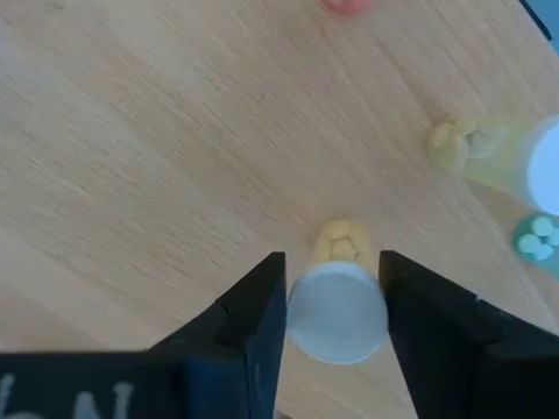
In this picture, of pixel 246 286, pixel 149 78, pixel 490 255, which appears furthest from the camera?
pixel 490 255

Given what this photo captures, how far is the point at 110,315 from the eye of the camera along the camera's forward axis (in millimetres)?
158

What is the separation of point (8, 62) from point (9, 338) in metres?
0.11

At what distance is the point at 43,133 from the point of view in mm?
136

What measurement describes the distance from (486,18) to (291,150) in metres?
0.09

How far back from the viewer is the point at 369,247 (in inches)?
6.06

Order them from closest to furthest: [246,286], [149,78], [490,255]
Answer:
[246,286] < [149,78] < [490,255]

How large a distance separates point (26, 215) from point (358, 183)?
0.13 meters

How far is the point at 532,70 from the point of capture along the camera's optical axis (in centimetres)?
14.3

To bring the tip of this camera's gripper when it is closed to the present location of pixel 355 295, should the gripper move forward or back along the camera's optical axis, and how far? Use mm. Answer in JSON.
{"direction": "back", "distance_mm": 18}

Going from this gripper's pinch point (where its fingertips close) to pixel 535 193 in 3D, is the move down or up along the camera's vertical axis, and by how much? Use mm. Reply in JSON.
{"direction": "up", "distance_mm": 23}

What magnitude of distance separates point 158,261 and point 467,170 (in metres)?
0.12

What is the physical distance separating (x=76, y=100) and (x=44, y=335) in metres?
0.10

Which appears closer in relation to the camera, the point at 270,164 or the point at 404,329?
the point at 404,329

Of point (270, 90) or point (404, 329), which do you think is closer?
point (404, 329)

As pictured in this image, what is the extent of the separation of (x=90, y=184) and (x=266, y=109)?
0.07 meters

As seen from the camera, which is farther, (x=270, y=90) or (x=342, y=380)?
(x=342, y=380)

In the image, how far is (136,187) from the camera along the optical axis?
143mm

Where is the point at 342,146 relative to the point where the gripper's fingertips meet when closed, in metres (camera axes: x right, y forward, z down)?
(0.009, 0.037, -0.043)

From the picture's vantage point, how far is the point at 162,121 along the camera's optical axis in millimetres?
138

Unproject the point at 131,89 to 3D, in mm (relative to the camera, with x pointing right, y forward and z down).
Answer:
(-52, 134, -42)

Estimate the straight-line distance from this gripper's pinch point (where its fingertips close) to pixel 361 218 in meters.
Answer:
0.05

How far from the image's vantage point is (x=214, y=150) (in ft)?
0.47

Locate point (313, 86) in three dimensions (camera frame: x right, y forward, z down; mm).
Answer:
(13, 139, -45)

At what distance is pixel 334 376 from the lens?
6.81 inches

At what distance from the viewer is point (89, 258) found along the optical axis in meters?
0.15

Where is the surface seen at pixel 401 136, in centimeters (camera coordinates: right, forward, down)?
(4.8, 14.6, -2.9)
